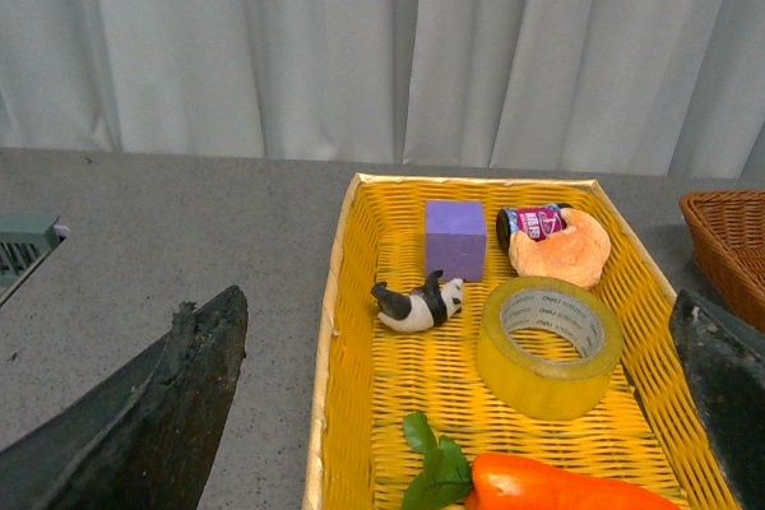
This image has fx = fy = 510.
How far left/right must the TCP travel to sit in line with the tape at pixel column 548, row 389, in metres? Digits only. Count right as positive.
+0.091
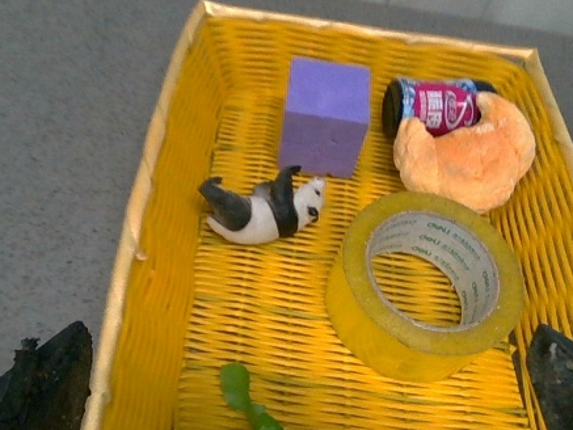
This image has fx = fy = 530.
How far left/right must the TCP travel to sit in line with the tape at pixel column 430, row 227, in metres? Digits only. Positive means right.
+0.102
